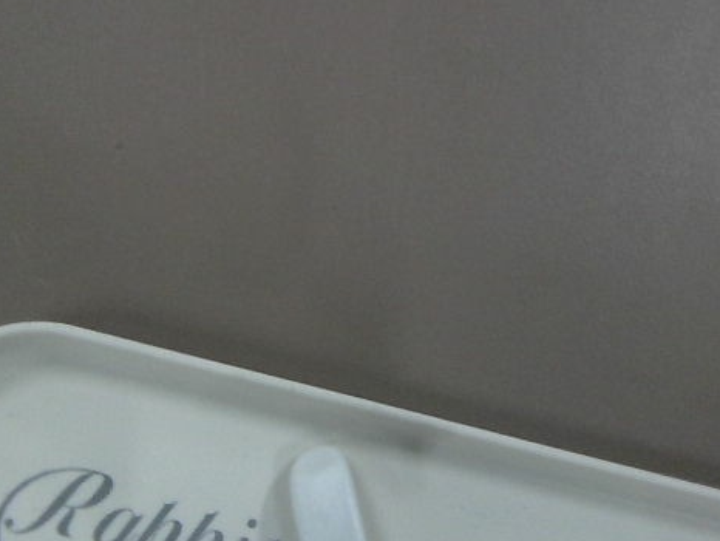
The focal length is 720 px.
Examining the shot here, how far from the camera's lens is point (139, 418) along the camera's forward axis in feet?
0.65

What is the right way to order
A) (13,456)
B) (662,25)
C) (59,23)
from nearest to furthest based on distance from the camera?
(13,456) < (59,23) < (662,25)

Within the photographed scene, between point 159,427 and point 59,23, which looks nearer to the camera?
point 159,427

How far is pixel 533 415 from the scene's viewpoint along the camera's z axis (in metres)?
0.21

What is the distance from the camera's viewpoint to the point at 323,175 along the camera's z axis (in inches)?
8.72

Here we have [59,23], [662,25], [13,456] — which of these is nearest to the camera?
[13,456]

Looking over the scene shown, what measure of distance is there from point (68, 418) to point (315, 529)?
0.07 m

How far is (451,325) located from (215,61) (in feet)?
0.36

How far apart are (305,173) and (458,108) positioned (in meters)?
0.06

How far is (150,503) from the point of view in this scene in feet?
0.64

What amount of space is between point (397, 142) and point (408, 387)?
76 millimetres

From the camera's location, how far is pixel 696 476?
21.8 cm

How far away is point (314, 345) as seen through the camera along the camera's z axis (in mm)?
211

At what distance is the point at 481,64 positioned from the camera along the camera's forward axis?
23.6 cm

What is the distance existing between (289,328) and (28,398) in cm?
7.3

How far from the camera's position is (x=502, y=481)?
0.21 metres

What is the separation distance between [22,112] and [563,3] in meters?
0.18

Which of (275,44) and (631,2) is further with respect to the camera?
(631,2)

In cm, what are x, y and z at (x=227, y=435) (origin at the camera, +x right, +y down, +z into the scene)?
(-3.7, 4.6, 20.1)

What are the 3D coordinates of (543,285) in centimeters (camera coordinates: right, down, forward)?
(5.7, 0.5, 22.4)

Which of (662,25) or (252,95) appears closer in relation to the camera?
(252,95)

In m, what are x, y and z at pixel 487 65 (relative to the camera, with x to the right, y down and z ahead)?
(0.042, -0.068, 0.236)

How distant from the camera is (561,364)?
21.9 cm
